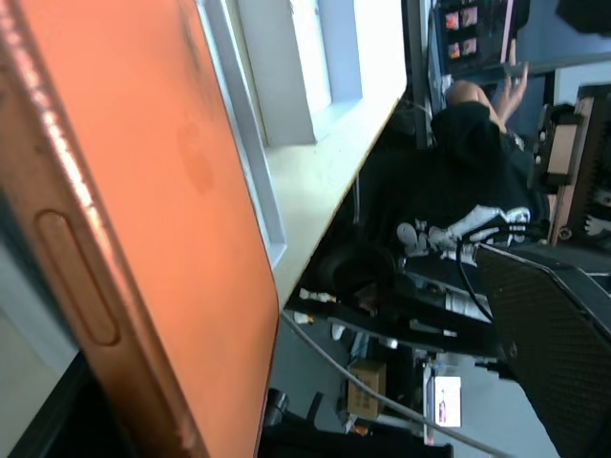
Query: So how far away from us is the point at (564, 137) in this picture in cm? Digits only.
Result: 15.1
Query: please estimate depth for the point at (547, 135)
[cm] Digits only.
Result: 15.5
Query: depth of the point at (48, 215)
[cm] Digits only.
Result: 4.8
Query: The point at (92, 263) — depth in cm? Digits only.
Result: 4.8
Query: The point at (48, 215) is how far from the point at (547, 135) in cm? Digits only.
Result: 17.5
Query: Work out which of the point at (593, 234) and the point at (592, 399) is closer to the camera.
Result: point at (592, 399)
